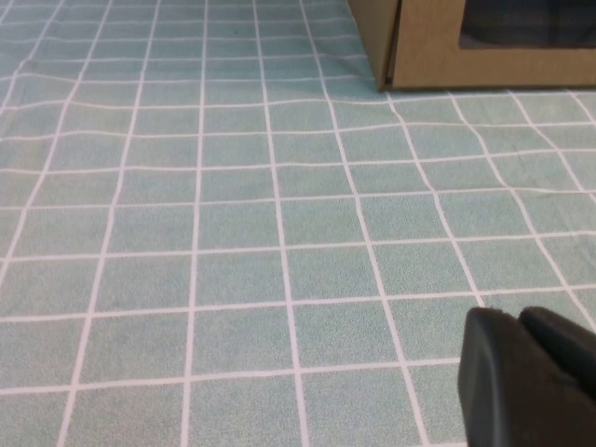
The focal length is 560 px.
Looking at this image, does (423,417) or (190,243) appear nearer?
(423,417)

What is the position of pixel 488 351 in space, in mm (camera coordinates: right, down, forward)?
(32, 21, 97)

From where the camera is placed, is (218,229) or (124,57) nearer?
(218,229)

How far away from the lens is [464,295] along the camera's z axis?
0.975 feet

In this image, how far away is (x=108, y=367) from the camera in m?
0.27

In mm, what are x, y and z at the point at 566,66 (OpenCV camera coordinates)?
(211, -129, 453)

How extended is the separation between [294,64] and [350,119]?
10.3 cm

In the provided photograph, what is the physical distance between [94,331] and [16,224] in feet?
0.35

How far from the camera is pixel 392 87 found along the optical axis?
46.0 centimetres

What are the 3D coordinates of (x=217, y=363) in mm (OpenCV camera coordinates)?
(-39, 63, 266)

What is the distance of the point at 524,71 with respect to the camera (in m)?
0.45

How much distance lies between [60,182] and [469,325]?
326 millimetres

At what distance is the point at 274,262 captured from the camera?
1.037 feet

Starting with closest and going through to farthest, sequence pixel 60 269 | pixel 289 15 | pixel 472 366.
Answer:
pixel 472 366, pixel 60 269, pixel 289 15

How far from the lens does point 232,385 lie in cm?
25.7

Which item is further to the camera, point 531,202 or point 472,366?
point 531,202

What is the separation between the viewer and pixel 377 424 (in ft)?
0.80

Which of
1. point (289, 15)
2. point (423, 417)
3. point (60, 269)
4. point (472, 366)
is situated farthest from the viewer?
point (289, 15)

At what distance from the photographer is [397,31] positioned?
43.3cm

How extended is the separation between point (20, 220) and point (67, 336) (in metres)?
0.10

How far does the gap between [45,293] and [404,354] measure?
187mm

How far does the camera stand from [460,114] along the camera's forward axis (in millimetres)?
437

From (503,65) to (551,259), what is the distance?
19.7cm
